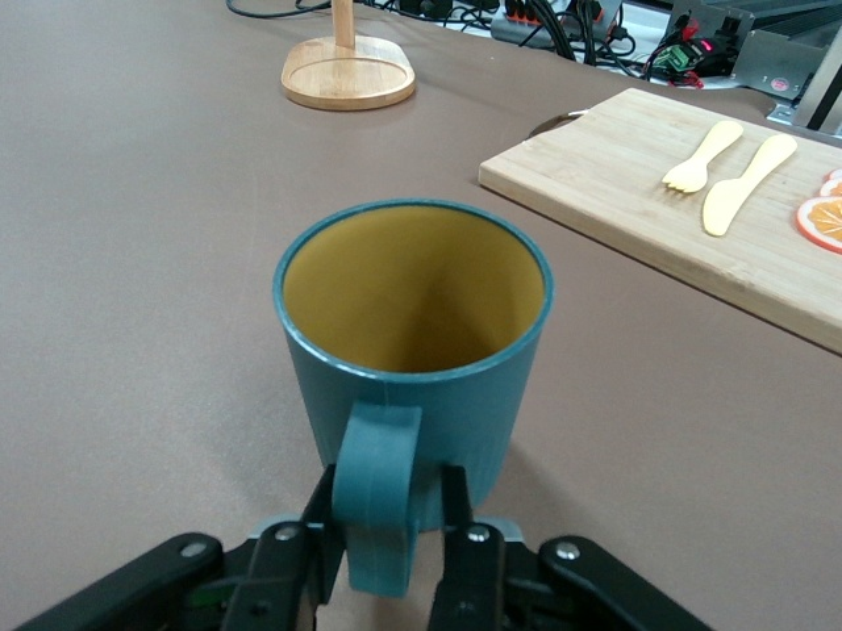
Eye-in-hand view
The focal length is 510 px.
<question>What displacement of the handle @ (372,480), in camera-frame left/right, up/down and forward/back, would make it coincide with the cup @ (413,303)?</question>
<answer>Right 0.8 centimetres; up 4.5 centimetres; forward 8.0 centimetres</answer>
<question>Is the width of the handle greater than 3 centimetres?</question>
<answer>No</answer>
